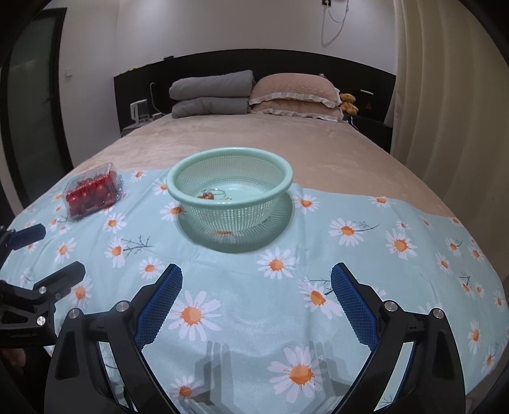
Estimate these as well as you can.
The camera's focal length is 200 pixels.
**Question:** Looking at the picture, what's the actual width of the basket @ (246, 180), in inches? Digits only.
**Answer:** 6.6

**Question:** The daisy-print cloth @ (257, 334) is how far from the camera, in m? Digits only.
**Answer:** 0.176

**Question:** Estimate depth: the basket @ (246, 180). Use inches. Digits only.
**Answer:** 16.3

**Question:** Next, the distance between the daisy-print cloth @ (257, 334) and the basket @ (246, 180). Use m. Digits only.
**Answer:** 0.307

